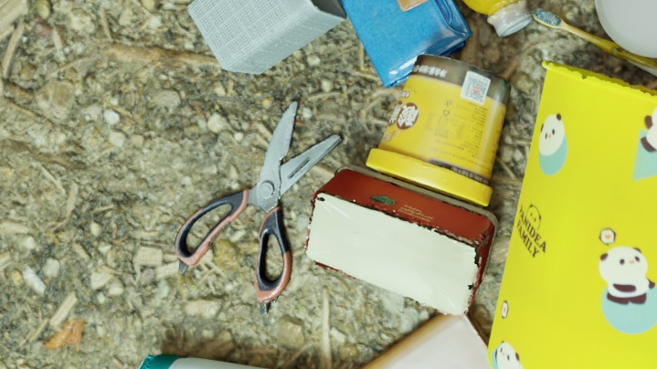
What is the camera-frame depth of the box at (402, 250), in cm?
78.1
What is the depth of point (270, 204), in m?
0.852
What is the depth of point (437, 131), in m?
0.716
